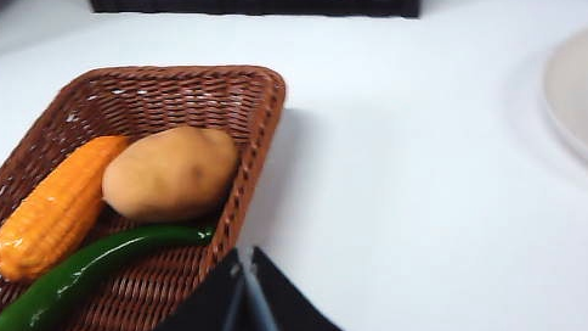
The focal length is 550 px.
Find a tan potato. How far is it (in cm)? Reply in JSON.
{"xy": [169, 172], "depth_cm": 34.9}
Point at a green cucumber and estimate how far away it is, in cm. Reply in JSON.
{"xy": [78, 286], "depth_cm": 34.2}
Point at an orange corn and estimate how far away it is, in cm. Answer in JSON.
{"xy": [55, 205], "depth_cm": 36.7}
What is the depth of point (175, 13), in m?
0.656
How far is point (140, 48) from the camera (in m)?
0.615
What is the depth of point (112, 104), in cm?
47.2
